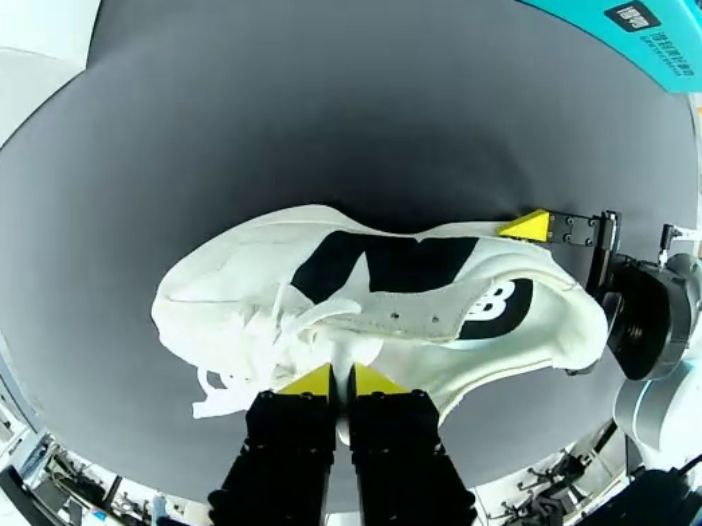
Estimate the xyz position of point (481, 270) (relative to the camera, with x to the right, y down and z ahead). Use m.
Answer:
(0.066, 0.004, 0.133)

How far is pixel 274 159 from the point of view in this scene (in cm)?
17.9

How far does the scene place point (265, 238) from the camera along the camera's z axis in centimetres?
17.0

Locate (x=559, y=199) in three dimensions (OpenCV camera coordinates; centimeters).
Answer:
(18.8, -5.6, 20.1)

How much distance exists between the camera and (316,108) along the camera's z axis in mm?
170

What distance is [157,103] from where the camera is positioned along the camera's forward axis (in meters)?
0.156

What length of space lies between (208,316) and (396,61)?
8.33 inches

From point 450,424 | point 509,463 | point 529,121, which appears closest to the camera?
point 529,121

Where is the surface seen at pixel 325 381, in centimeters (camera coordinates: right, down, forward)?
(-1.0, 4.6, 10.3)

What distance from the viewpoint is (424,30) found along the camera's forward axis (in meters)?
0.153

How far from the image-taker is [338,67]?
0.530ft

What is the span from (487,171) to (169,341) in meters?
0.261

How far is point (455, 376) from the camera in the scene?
163 millimetres

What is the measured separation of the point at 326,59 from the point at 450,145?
10.7 centimetres

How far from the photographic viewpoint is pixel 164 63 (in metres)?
0.145

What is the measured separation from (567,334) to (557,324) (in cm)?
1.2

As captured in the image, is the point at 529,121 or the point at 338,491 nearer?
the point at 529,121

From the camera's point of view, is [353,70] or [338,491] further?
[338,491]

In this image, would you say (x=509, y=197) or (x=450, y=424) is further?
(x=450, y=424)

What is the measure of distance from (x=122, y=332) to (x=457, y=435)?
39.2cm

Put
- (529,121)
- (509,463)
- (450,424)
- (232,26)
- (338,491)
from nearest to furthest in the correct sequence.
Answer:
(232,26) < (529,121) < (450,424) < (338,491) < (509,463)

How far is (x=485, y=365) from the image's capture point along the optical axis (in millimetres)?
163

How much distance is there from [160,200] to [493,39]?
298mm
